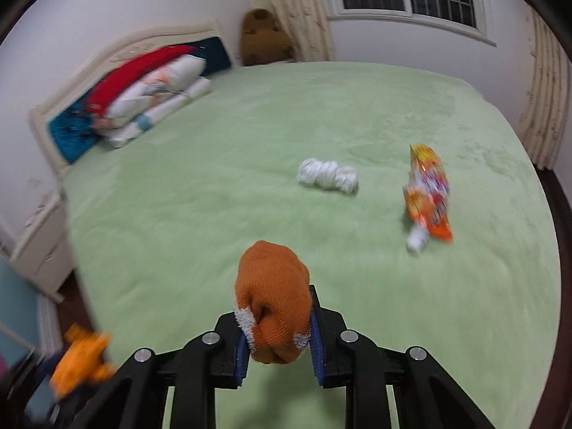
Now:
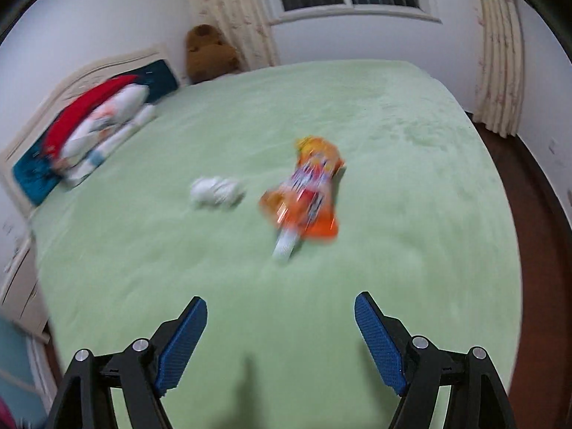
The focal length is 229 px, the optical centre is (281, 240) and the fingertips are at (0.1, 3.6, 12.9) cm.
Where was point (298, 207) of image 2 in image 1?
[430, 208]
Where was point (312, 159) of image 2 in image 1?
[433, 168]
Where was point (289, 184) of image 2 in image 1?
[423, 186]
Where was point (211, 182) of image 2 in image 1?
[330, 166]
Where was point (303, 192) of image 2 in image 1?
[434, 195]
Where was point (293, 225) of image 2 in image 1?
[425, 223]
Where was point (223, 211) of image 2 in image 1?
[340, 196]
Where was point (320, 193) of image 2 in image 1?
[444, 200]
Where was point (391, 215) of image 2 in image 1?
[486, 230]
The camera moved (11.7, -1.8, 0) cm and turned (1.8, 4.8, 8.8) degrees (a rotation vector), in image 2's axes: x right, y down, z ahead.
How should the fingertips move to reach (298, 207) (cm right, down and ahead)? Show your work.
Match in image 1: (430, 208)
Lens distortion: too large to triangulate
Estimated depth ≈ 21.4 cm
Right of the camera = (x − centre x) × depth / focal length = (298 − 281) × 21.4 / 229 = 1.6 cm
Down from the camera = (y − centre y) × depth / focal length = (207 − 240) × 21.4 / 229 = -3.1 cm
Offset = (right, down, depth) − fingertips = (1.6, -3.1, 21.4) − (0.1, 3.6, 12.9) = (1.5, -6.7, 8.5) cm
Is that point where the fingertips would close? no
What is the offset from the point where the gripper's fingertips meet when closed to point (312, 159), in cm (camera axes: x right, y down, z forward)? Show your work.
Match in image 1: (433, 168)
Lens distortion: too large to triangulate
Estimated depth ≈ 23.7 cm
Right of the camera ≈ 3.4 cm
Down from the camera ≈ -8.8 cm
Offset = (right, down, depth) − fingertips = (3.4, -8.8, 23.7) − (0.1, 3.6, 12.9) = (3.3, -12.4, 10.8) cm
Is that point where the fingertips would close? no
